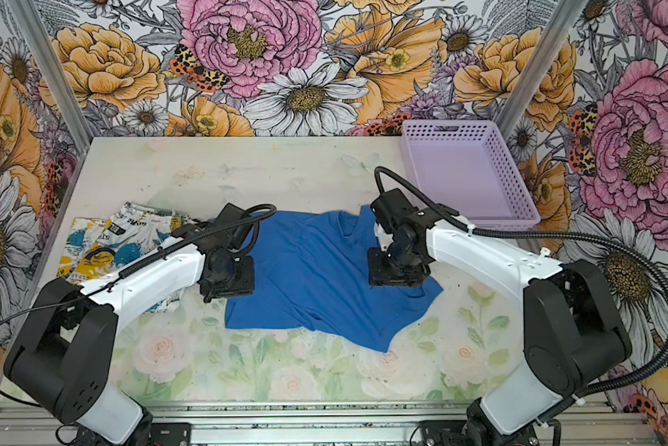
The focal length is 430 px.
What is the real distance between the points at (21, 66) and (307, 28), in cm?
65.7
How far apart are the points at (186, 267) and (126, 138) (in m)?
0.775
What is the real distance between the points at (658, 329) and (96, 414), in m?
0.930
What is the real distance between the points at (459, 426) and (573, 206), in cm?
55.0
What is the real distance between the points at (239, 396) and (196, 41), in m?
0.782
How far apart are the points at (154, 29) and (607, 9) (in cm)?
96.4
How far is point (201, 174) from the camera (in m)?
1.156
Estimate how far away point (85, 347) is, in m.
0.444
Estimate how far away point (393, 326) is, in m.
0.893
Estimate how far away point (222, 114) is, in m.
1.211
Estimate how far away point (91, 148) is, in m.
1.225
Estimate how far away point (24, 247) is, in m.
0.979
